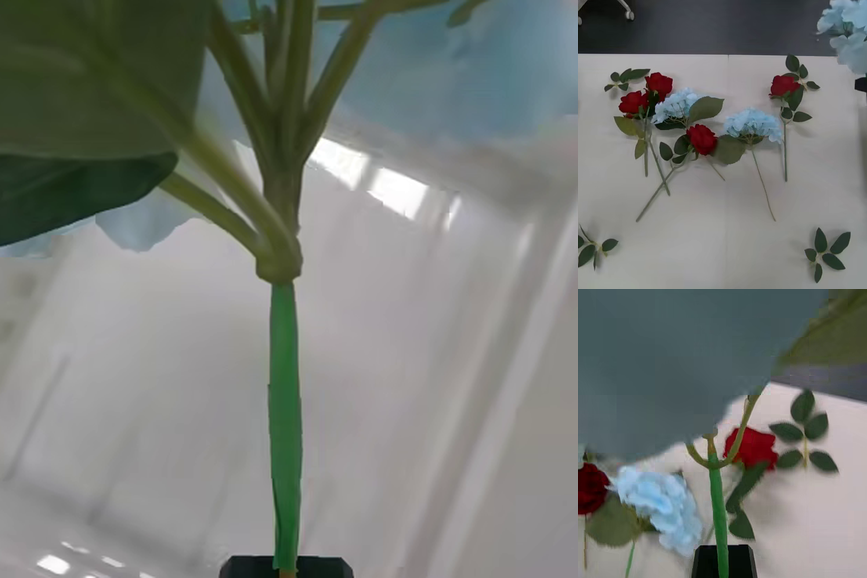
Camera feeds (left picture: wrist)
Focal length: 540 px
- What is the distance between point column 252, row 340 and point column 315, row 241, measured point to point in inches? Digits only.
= 2.6
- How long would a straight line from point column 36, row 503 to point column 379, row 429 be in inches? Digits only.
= 7.4
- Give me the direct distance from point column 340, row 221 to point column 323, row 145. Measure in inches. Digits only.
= 1.8
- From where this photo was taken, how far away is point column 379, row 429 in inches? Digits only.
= 11.7
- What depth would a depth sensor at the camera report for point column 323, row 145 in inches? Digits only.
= 12.4
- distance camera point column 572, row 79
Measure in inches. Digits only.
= 13.0
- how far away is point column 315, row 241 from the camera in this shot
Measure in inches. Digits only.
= 12.1
